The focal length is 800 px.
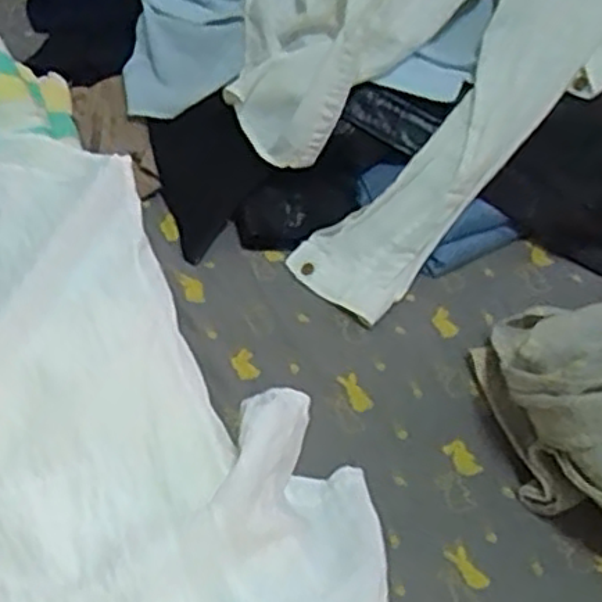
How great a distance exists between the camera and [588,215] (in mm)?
949

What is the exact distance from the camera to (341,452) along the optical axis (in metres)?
0.74

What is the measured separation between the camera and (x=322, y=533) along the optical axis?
25.28 inches

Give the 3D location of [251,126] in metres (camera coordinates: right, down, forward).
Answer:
(-0.056, -0.187, 0.876)

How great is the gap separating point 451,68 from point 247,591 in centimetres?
61.5

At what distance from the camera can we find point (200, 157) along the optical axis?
35.08 inches

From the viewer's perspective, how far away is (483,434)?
786 mm

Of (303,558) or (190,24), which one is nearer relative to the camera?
(303,558)

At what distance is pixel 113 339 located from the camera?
0.62 m

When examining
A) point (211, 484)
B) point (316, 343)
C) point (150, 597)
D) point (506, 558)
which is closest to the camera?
point (150, 597)

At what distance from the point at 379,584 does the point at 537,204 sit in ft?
1.65

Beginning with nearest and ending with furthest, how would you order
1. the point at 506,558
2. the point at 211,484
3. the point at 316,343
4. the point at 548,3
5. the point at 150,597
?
the point at 150,597
the point at 211,484
the point at 506,558
the point at 316,343
the point at 548,3

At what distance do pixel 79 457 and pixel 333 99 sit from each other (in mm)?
477

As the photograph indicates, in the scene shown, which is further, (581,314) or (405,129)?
(405,129)

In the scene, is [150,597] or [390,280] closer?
[150,597]

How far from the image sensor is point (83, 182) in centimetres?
70.6

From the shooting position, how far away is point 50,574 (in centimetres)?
50.8

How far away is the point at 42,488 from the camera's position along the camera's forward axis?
21.22 inches

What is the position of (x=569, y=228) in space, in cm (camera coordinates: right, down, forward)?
(29.2, -7.8, 94.7)

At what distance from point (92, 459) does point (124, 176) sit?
0.28 m

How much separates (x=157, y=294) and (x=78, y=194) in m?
0.12

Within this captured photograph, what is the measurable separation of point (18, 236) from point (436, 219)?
16.59 inches

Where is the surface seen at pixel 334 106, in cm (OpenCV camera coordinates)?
(3.1, -20.1, 85.7)
